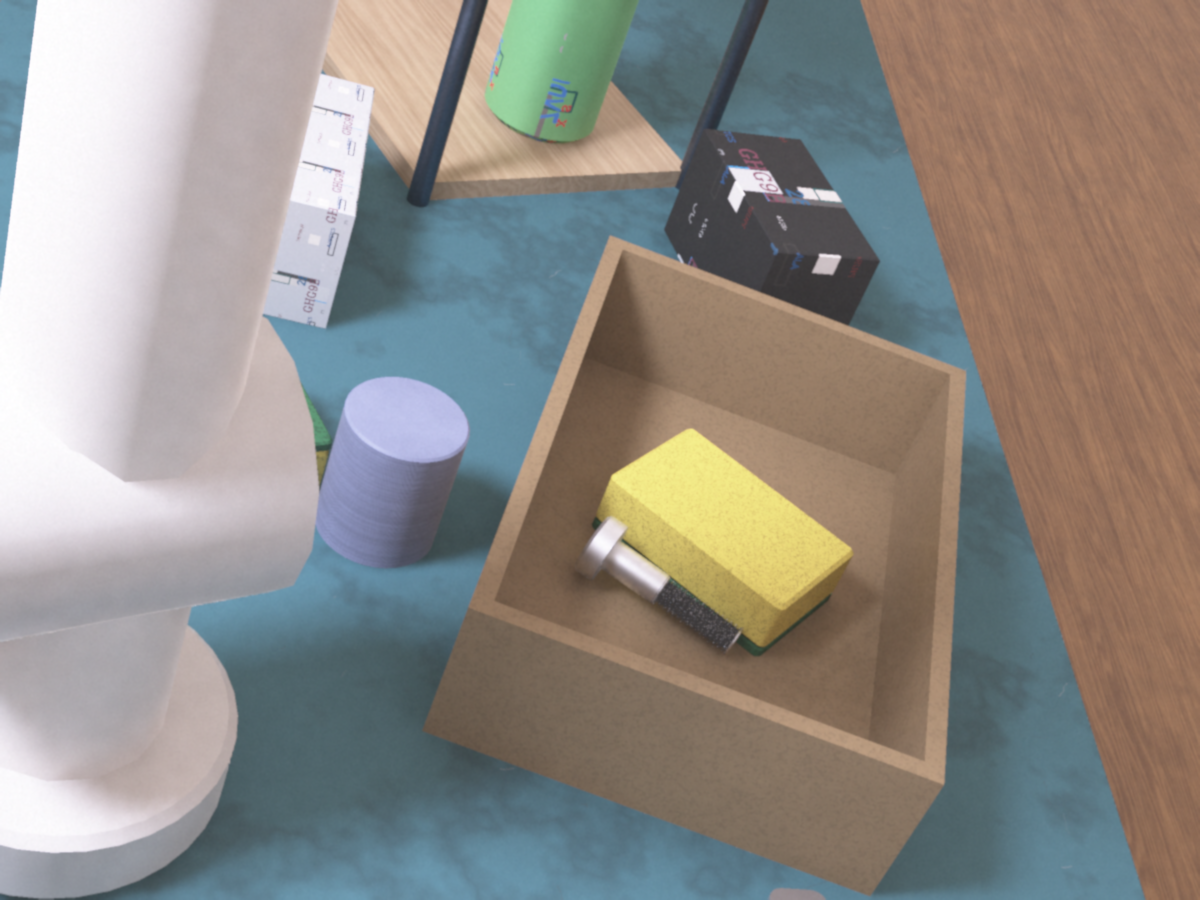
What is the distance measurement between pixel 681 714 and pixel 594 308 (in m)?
0.247

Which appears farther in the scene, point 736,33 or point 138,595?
point 736,33

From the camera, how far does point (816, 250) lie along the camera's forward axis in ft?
3.286

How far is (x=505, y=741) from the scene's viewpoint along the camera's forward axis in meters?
0.749

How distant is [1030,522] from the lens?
7.515 feet

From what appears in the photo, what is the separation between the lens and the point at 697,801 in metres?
0.748

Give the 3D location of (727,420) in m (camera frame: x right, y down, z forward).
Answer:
(0.069, -0.016, 0.981)

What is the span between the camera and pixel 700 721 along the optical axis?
72.1 cm

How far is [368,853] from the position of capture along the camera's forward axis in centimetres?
70.0

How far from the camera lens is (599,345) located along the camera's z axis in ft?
3.210

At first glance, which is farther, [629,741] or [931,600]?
[931,600]

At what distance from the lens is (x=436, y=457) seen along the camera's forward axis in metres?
0.783

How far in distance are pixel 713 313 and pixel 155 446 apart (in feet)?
1.492

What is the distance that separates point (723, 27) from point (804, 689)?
67.5 cm

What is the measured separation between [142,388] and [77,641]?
0.111 m

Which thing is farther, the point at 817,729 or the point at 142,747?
the point at 817,729

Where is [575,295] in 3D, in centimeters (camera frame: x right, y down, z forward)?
(-1.4, -8.8, 103.2)
